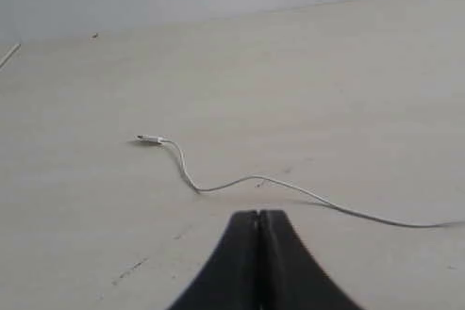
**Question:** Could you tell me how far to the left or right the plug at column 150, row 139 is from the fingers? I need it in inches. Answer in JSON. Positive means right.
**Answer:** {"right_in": -4.1}

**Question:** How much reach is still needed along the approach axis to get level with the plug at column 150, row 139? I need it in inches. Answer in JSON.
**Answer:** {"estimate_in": 12.9}

